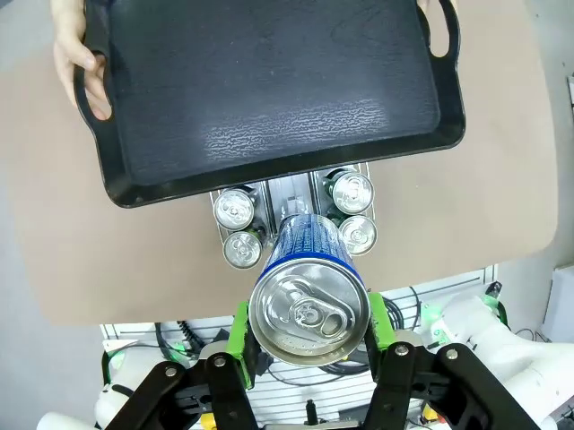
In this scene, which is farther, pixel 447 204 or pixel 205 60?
pixel 447 204

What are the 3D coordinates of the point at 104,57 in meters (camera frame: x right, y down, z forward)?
(-0.207, -0.183, 0.296)

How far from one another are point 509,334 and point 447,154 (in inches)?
15.54

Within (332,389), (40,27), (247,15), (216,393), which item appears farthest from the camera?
(332,389)

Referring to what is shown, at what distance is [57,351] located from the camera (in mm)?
1609

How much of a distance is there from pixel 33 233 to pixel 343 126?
644 millimetres

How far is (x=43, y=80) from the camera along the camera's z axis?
0.478 m

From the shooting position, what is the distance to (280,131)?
32.9cm

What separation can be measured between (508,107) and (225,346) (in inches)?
25.49

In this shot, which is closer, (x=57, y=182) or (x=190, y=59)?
(x=190, y=59)

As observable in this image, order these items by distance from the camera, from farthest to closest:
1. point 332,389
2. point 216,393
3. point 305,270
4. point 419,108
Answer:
point 332,389, point 419,108, point 305,270, point 216,393

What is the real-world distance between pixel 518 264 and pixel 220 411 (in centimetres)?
194.4

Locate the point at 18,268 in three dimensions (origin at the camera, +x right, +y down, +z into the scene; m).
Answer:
(-1.657, 0.307, 1.497)

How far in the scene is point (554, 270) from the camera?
1.505 metres

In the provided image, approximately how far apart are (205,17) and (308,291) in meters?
0.316

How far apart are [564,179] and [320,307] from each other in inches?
82.29

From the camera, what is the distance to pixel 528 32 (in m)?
0.467

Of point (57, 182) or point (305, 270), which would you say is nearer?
point (305, 270)

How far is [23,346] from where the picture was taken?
1.608 m

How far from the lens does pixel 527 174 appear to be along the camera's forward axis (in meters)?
0.523

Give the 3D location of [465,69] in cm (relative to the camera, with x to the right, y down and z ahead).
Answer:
(32.5, -27.2, 48.6)

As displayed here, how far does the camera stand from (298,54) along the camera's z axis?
308 mm

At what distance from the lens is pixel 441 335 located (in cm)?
69.3
